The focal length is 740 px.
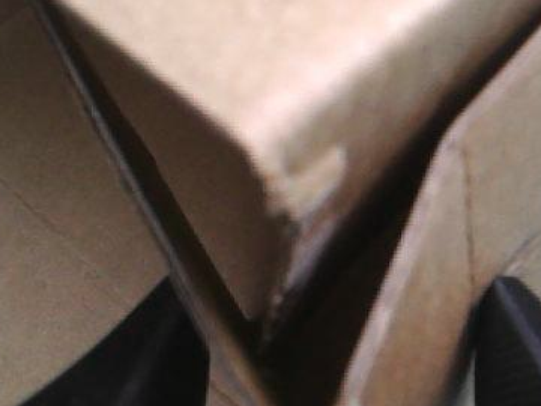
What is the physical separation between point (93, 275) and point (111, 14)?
22.3 centimetres

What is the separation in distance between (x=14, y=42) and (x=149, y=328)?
0.282 meters

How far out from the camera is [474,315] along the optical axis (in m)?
0.111

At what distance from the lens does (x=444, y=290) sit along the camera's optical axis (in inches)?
3.59

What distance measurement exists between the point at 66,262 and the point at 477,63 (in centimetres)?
23.6

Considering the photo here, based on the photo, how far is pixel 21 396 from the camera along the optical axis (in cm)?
27.1

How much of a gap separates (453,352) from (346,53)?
5.8cm

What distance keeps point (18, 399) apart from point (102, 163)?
0.302 ft

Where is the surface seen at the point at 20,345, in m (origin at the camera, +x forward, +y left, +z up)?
(0.280, 0.088, -0.049)

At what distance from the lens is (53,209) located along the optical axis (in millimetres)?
303

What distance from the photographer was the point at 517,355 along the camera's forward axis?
0.098 meters

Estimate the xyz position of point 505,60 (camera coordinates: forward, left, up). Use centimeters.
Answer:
(8.5, -2.8, 1.7)

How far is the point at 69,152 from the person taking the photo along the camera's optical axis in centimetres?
31.4

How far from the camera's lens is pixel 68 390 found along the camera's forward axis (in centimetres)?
8.8

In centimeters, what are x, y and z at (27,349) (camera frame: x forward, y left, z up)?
(27.8, 8.5, -5.1)

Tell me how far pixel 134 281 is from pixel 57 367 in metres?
0.037

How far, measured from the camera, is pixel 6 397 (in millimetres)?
272

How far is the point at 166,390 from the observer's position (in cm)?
9.8
